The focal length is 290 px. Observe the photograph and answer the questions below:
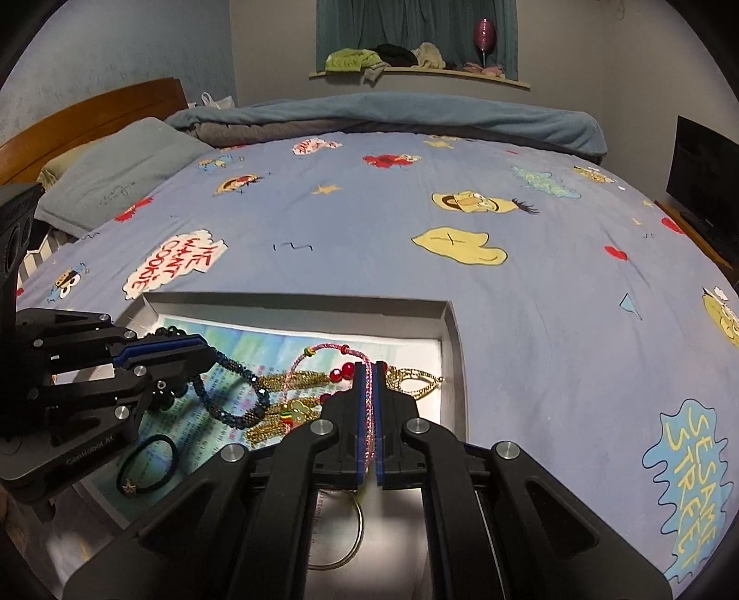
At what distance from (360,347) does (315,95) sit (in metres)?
2.23

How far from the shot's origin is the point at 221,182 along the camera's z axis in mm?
570

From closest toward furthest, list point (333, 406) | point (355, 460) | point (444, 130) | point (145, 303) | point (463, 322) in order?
1. point (355, 460)
2. point (333, 406)
3. point (463, 322)
4. point (145, 303)
5. point (444, 130)

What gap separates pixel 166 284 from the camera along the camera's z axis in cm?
28.0

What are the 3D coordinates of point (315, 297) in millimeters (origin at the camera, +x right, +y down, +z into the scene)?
(-34, -4, 188)

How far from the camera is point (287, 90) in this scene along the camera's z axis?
5.536 feet

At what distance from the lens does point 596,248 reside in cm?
26.9

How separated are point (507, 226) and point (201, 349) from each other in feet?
1.12

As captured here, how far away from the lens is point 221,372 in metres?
0.19

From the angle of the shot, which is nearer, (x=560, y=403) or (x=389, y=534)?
(x=389, y=534)

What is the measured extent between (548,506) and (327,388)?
0.14m

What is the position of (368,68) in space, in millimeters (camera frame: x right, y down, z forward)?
(18, -1636, 1490)

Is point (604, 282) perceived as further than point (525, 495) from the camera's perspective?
Yes

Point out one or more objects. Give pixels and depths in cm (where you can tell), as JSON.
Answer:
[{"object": "pillow", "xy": [120, 175]}, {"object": "blue Sesame Street bedspread", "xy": [508, 300], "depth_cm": 21.5}, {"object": "silver bangle", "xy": [342, 540]}, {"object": "pink cord bracelet", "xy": [368, 406]}, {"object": "black hair tie", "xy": [148, 461]}, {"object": "shallow grey box", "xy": [295, 303], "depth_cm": 19.4}]

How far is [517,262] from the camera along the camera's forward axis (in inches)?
10.01

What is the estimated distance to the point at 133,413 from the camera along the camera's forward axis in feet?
0.27

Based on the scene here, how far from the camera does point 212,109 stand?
91.4 centimetres

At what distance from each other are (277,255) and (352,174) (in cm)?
29.0
